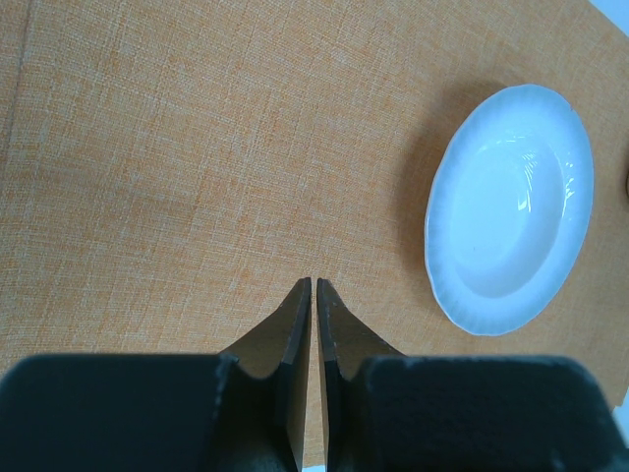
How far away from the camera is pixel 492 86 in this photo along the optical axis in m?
0.307

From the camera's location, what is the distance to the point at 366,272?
28.6 cm

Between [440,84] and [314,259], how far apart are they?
159 mm

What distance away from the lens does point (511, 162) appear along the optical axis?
0.327 m

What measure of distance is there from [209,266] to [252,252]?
0.027 m

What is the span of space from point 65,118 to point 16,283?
83 millimetres

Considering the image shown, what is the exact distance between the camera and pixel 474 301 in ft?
1.043

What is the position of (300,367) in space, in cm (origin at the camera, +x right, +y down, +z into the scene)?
(-0.3, 2.2, 6.8)

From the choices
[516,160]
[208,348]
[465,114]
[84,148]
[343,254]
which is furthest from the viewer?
[516,160]

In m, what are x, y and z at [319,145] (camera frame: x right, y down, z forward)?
(0.002, -0.062, 0.246)

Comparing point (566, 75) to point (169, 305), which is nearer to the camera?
point (169, 305)

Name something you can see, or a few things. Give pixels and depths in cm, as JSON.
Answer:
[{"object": "white plate", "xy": [511, 206], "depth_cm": 34.6}]

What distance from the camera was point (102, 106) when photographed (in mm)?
187

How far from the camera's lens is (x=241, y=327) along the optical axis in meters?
0.248

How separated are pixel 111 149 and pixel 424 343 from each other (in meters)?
0.279

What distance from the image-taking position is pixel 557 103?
0.301m

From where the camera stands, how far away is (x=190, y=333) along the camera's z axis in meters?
0.233

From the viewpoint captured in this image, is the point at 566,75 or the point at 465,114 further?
the point at 566,75
